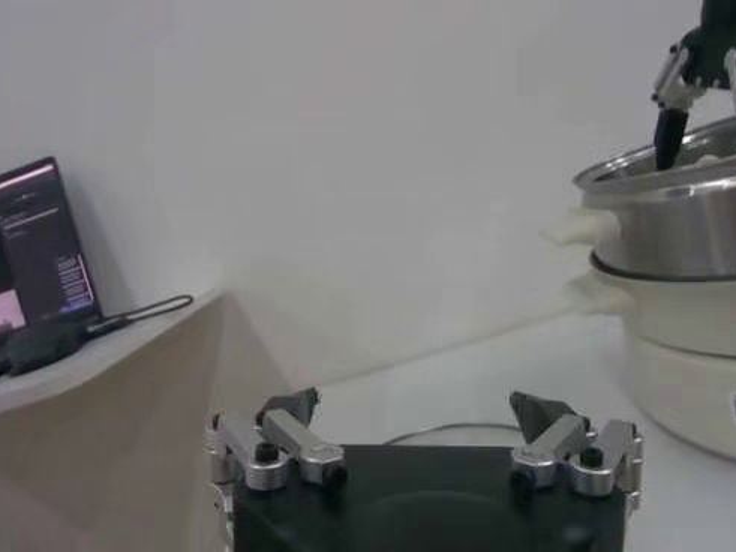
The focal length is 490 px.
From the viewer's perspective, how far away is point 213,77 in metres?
0.724

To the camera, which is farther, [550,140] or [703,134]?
[550,140]

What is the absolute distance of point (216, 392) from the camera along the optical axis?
2.701ft

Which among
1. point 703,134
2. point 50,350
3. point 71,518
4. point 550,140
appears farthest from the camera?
point 71,518

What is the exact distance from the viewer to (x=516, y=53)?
661mm

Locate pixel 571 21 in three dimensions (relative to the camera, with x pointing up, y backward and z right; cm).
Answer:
(34.1, -64.3, 27.4)

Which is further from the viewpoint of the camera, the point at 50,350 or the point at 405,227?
the point at 405,227

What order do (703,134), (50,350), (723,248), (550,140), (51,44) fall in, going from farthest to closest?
(51,44) > (550,140) > (50,350) > (703,134) > (723,248)

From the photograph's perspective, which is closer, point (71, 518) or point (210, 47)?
point (210, 47)

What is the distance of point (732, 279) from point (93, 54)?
0.839 meters

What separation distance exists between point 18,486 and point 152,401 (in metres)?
0.313

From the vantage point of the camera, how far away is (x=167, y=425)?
2.770 feet

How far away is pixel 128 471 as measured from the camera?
0.870m

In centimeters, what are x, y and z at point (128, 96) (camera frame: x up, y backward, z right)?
(26.5, -74.7, -35.4)

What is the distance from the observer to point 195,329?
31.66 inches

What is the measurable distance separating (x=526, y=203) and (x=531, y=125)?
10.8cm

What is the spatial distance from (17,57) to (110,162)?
0.200 m

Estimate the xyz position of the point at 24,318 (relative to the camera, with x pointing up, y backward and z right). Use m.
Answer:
(-0.067, -0.796, -0.535)

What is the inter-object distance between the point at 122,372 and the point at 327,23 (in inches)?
25.06

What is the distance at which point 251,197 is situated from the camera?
2.465ft

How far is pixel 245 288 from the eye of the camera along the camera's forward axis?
0.782m

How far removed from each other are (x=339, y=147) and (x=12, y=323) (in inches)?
22.99

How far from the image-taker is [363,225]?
2.418 feet
